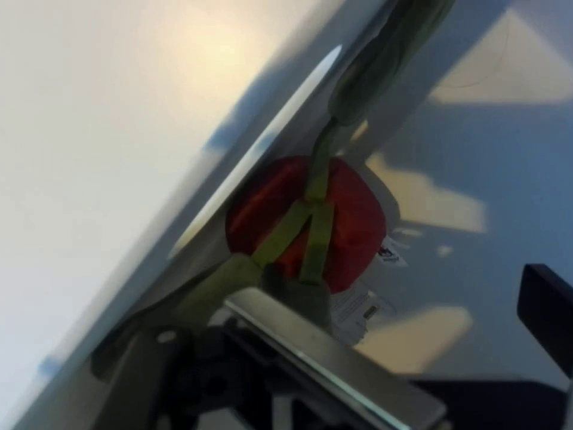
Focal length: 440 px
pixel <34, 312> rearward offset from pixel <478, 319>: 1.7 inches
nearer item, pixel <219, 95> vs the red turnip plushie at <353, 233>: The red turnip plushie at <353, 233>
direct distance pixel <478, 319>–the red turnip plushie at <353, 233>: 5.0 inches
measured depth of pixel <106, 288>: 12.3 inches
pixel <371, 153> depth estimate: 10.3 inches
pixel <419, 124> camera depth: 10.0 inches
